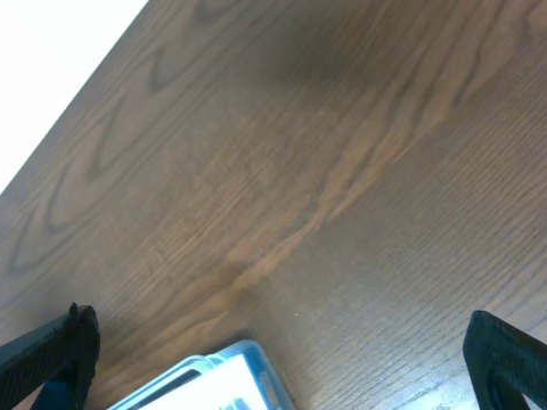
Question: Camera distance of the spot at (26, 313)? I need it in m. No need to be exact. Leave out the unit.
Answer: 0.50

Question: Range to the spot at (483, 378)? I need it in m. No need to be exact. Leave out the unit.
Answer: 0.09

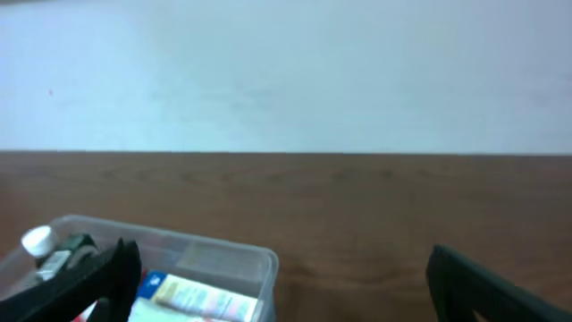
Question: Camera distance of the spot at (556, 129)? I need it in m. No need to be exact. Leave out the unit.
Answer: 0.55

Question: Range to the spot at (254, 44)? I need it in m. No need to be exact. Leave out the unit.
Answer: 0.56

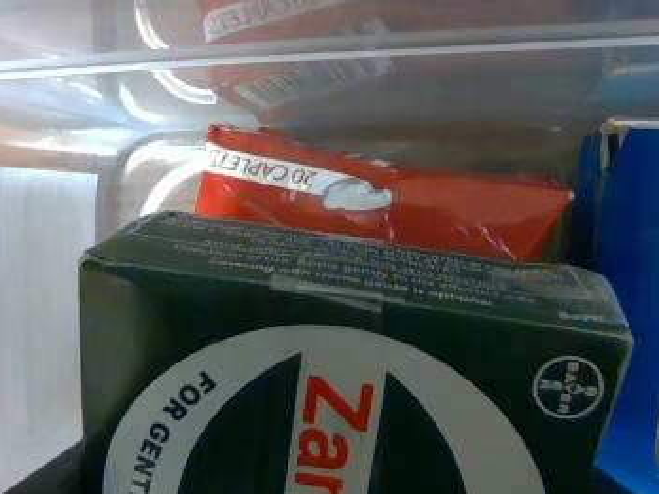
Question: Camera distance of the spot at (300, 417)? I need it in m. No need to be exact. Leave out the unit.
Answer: 0.07

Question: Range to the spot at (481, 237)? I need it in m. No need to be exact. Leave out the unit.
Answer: 0.11

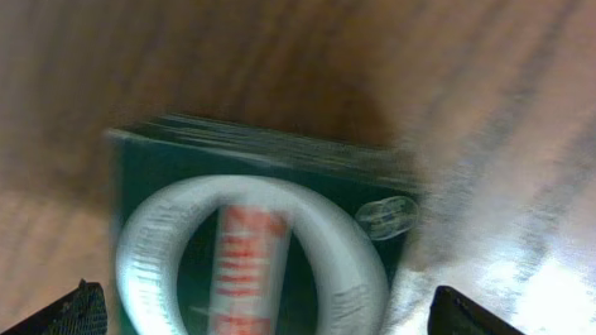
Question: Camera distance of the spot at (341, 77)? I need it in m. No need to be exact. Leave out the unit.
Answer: 0.10

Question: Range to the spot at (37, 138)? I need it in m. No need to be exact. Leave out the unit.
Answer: 0.11

